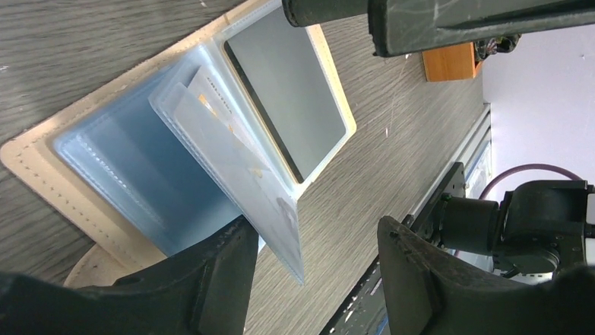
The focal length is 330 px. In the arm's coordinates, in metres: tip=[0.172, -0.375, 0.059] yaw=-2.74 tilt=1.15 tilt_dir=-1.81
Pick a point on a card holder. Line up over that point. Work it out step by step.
Card holder: at (34, 168)
Going straight down, the gripper lands at: (295, 218)
Gap right in the picture ~ -0.091 m
Gap up in the picture ~ 0.024 m
Picture right, in the arm's axes = (cos(yaw), sin(yaw)) = (cos(-2.74), sin(-2.74)) = (-0.920, -0.391)
Picture up, in the arm's axes = (-sin(yaw), cos(yaw)) = (0.391, -0.920)
Move = gap right * picture right + gap up * picture up = -0.091 * (-0.920, -0.391) + 0.024 * (0.391, -0.920) = (0.093, 0.014) m
Goal = tip + move = (0.172, -0.375) + (0.093, 0.014) = (0.265, -0.361) m
Length of the move = sqrt(0.093**2 + 0.014**2) = 0.094 m
Lined up before the move (within 0.02 m)? 0.094 >= 0.02, so no
